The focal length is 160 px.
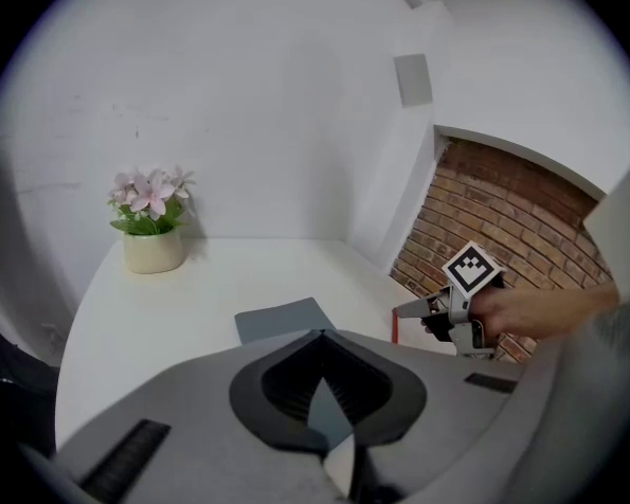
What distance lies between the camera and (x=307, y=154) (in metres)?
0.457

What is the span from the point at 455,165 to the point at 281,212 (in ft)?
2.785

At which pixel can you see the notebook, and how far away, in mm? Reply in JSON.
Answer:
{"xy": [281, 321], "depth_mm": 252}

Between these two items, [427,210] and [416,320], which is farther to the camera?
[427,210]

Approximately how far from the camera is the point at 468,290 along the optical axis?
0.162 meters

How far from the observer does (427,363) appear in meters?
0.049

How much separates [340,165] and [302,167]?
16.1cm

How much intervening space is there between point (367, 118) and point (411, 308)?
0.672 m

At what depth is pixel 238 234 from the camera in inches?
18.49

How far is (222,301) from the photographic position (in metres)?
0.260

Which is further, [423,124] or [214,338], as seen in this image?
[423,124]

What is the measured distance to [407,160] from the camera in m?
0.570

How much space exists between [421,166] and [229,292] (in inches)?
33.81

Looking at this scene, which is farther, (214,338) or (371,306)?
(371,306)

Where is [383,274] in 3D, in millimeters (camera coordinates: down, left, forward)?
(86, -254, 558)

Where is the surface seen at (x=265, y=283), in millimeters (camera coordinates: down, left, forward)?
(69, 109, 339)

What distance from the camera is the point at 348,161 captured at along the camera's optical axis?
21.77 inches

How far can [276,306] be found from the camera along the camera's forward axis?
285 millimetres
